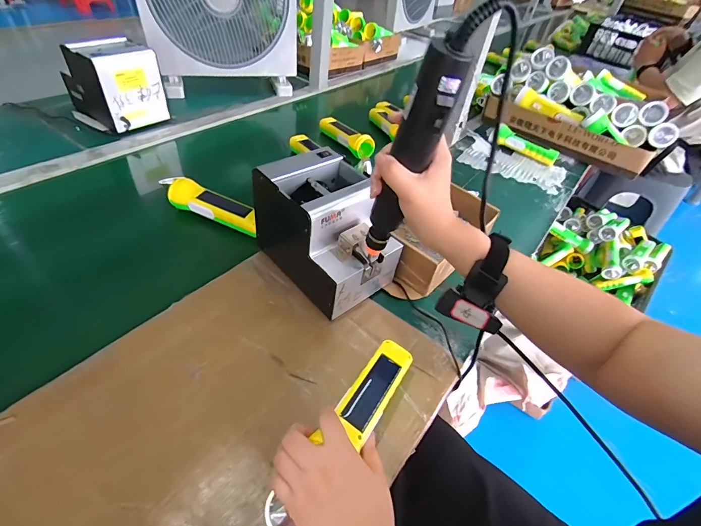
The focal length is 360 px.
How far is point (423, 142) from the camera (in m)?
0.344
